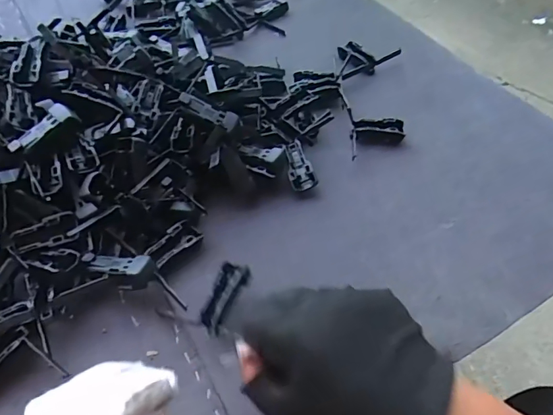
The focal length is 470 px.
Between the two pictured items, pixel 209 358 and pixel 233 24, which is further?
pixel 233 24

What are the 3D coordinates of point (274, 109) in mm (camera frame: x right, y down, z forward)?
(-1, -88, 420)

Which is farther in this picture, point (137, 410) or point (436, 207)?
point (436, 207)

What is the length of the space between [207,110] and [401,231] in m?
0.177

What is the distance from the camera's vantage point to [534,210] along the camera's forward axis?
384 millimetres

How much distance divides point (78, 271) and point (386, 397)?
0.209 m

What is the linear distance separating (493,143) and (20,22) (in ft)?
1.769

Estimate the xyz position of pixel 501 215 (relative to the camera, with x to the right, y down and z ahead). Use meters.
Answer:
(0.182, 0.006, 0.378)

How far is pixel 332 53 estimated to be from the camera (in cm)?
49.9

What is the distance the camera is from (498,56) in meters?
1.426

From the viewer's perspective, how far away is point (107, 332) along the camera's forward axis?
31.1 centimetres

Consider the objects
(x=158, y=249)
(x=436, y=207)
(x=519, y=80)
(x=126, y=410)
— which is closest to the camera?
(x=126, y=410)

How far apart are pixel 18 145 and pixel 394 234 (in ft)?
0.920

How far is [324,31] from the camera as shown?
0.542 meters

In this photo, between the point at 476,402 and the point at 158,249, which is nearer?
the point at 476,402

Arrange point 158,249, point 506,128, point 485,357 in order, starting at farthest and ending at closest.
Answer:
point 485,357 > point 506,128 > point 158,249

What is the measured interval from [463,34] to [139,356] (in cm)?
150.8

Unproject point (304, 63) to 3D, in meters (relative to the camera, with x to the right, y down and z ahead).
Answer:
(0.029, -0.151, 0.489)

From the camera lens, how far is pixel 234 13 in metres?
0.531

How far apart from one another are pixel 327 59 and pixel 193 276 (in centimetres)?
27.8

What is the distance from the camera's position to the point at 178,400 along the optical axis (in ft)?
0.923

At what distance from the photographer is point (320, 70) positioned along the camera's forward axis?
47.6 centimetres

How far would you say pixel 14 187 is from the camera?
331 millimetres
